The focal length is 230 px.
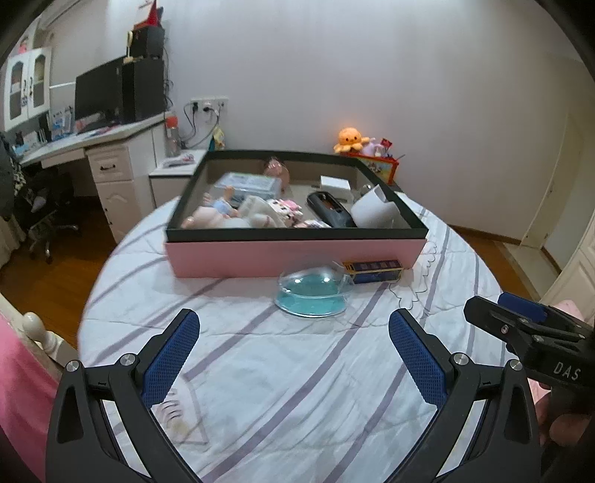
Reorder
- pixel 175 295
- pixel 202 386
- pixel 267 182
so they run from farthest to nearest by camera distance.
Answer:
pixel 267 182 > pixel 175 295 > pixel 202 386

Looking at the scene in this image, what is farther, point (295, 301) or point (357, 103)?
point (357, 103)

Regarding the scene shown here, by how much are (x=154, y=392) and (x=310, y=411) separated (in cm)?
11.6

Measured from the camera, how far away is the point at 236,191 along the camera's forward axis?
29.9 centimetres

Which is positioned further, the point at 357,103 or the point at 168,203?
the point at 357,103

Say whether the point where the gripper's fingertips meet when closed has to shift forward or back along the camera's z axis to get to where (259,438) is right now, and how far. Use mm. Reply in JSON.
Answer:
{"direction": "back", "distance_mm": 20}

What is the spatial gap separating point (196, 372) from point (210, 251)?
0.348 ft

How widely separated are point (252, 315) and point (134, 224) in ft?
4.065

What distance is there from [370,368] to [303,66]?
56.22 inches

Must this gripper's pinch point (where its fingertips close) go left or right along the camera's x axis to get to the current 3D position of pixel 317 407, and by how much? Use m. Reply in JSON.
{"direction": "right", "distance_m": 0.018}

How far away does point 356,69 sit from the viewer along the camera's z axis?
1029mm

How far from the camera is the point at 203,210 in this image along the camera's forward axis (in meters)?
0.235

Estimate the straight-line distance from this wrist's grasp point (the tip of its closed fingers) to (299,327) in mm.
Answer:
69

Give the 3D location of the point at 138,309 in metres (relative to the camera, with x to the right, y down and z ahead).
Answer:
(-0.142, 0.060, 0.172)

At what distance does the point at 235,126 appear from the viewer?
1.257 m

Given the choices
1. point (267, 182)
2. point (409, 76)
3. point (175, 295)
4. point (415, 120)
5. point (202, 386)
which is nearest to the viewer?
point (202, 386)

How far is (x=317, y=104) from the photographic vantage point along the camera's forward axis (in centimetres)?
118.7

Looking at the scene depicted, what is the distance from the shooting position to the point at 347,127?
127.3 centimetres

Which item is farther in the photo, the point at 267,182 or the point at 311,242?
the point at 267,182

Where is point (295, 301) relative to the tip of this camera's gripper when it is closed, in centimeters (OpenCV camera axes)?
(0.4, 1.8, 7.7)

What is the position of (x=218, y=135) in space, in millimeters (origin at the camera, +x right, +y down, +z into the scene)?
(-427, -632, 1179)

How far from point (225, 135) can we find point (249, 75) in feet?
1.365

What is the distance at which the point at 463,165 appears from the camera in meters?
1.374

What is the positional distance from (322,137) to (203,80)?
84.0 centimetres

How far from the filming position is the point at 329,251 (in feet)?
0.723

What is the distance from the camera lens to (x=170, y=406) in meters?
0.115

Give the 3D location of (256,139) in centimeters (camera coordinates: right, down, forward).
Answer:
(-22.2, -65.6, 132.2)
